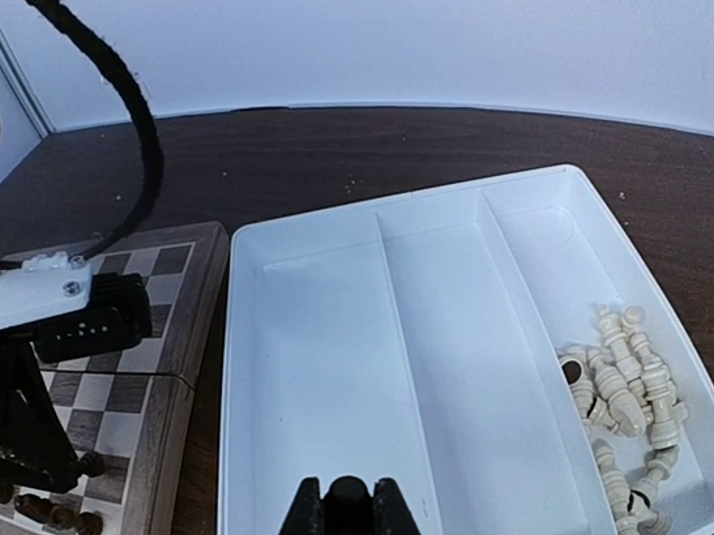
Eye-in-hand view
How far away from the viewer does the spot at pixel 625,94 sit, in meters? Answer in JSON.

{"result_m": 0.418}

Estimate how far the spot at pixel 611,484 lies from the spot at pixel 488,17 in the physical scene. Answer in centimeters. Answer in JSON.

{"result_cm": 43.4}

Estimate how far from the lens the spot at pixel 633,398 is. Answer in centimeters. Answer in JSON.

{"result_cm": 20.4}

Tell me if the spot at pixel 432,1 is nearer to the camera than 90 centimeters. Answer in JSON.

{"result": true}

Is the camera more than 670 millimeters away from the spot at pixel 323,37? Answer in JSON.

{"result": false}

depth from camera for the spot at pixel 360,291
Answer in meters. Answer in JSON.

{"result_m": 0.313}

